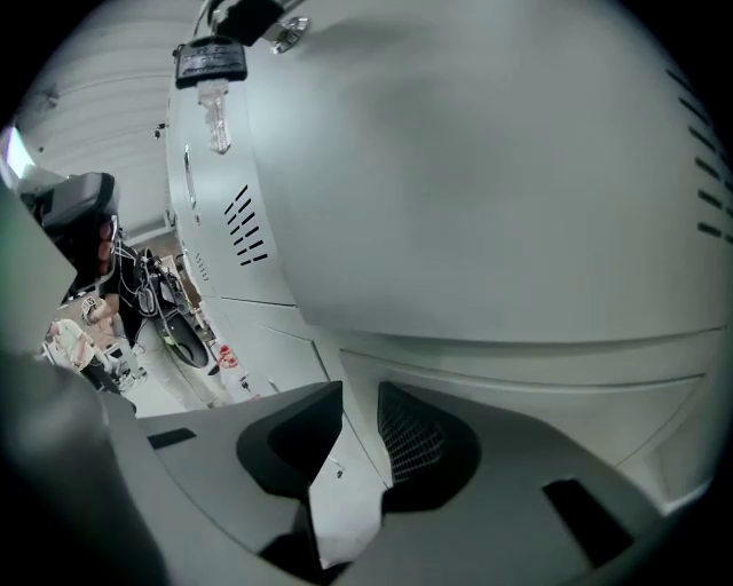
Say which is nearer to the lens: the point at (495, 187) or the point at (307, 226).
the point at (495, 187)
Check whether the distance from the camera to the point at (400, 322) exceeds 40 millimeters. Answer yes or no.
yes
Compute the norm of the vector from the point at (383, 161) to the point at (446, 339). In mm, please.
approx. 72 millimeters
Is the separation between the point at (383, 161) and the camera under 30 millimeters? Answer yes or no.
no
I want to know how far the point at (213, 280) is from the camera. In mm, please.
approx. 259 millimeters
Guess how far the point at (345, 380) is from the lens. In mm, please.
approx. 138 millimeters
